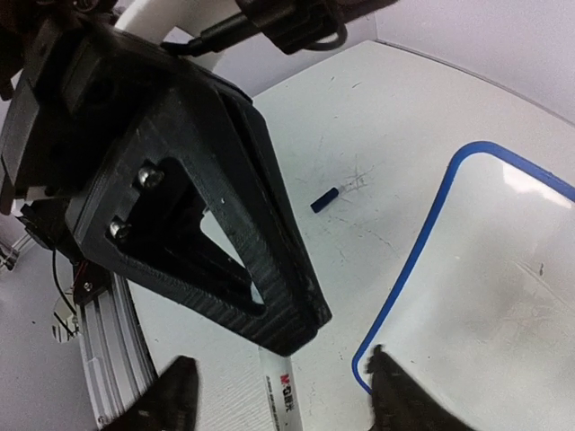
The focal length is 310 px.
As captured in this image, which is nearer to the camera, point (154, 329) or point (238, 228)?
point (238, 228)

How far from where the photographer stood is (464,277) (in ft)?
0.497

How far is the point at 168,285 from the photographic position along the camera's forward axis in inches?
3.34

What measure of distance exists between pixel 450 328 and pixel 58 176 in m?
0.206

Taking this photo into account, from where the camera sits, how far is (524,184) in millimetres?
117

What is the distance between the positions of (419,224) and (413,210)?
0.068 feet

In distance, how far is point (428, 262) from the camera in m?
0.171

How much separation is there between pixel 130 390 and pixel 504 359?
36.0 cm

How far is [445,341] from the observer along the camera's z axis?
166 millimetres

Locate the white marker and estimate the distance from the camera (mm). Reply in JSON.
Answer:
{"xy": [281, 391], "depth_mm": 89}

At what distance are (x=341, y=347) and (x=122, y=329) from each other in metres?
0.274

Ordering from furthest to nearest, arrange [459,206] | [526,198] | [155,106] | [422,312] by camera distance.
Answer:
1. [422,312]
2. [459,206]
3. [526,198]
4. [155,106]

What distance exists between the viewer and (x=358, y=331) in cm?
28.2

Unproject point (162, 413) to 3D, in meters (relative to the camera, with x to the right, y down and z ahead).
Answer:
(-0.031, 0.052, 0.066)

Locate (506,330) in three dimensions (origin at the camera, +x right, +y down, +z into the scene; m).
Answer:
(0.124, 0.063, 0.131)

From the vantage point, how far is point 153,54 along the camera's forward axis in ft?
0.216

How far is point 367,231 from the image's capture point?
351 millimetres

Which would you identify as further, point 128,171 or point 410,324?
point 410,324
